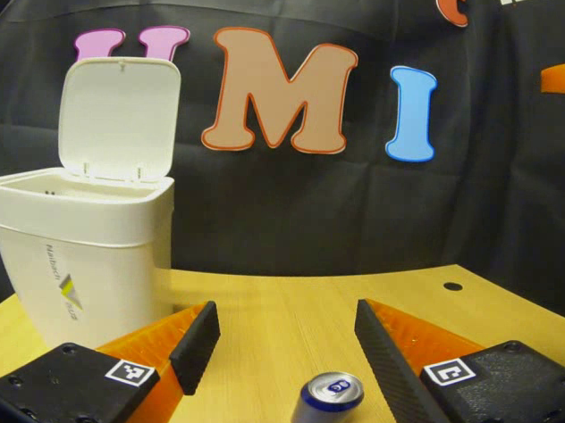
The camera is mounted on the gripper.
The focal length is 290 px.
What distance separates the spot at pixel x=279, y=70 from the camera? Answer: 52.0 centimeters
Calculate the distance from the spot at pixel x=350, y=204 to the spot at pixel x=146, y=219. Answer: 53.0 centimeters
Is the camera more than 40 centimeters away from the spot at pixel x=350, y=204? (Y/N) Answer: Y
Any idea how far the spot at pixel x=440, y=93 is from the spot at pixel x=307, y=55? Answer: 38.0 centimeters
